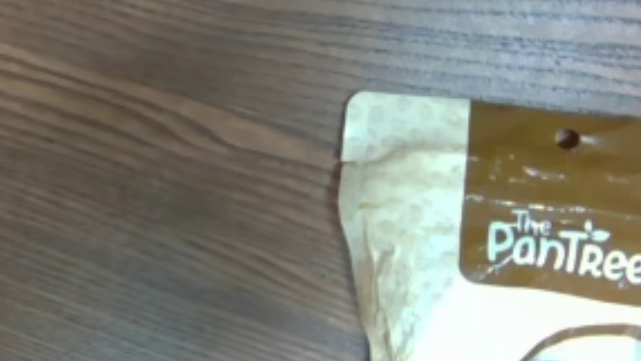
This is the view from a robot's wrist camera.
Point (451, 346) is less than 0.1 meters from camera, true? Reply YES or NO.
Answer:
NO.
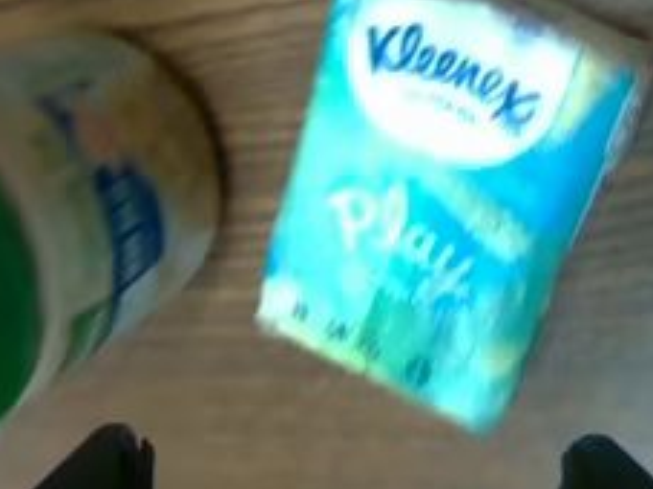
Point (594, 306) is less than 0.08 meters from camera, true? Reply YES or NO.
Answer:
NO.
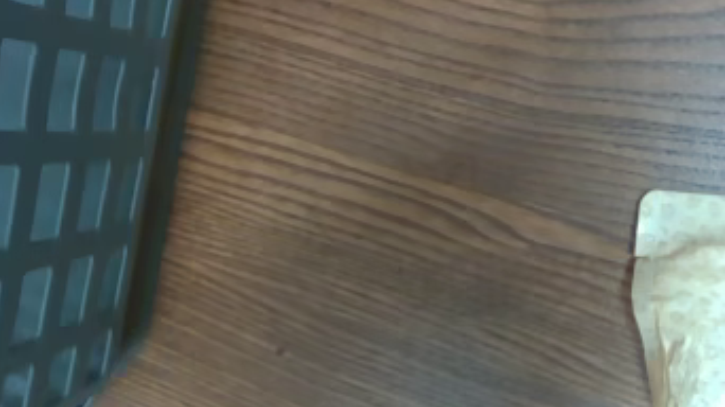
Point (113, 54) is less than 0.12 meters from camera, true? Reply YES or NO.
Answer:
NO.
